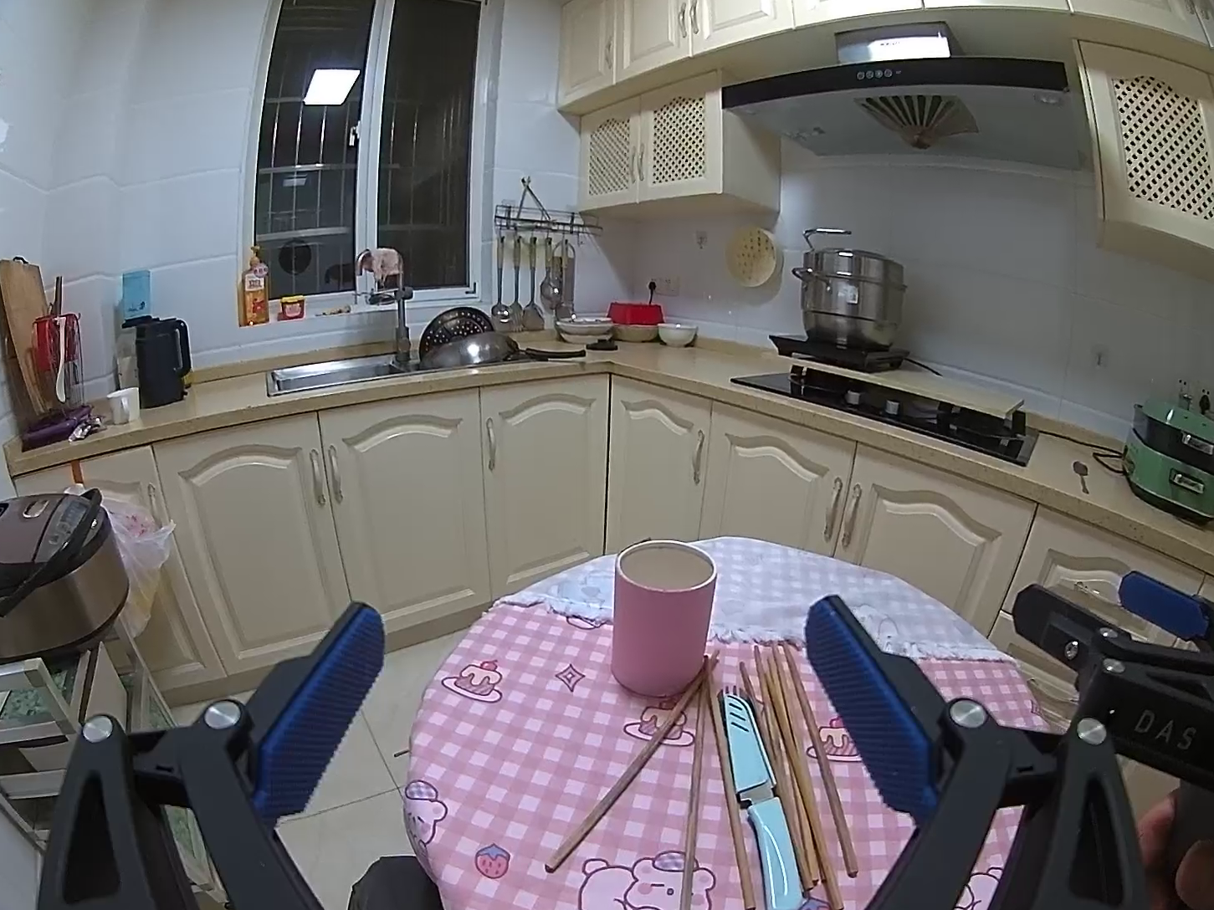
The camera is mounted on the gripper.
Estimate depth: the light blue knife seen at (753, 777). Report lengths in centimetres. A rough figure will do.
30 centimetres.
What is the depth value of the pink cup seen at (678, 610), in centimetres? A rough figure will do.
37 centimetres.
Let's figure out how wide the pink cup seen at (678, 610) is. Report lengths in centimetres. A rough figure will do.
7 centimetres.
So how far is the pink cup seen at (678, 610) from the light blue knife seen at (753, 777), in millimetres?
138 millimetres.
